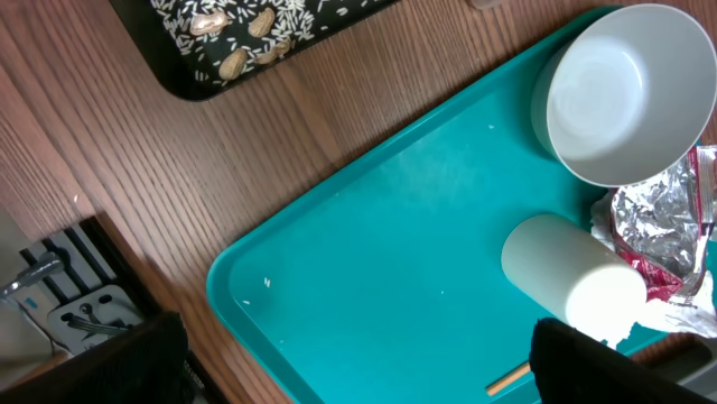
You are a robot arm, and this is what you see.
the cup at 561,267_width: 6 centimetres
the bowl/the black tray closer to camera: The black tray
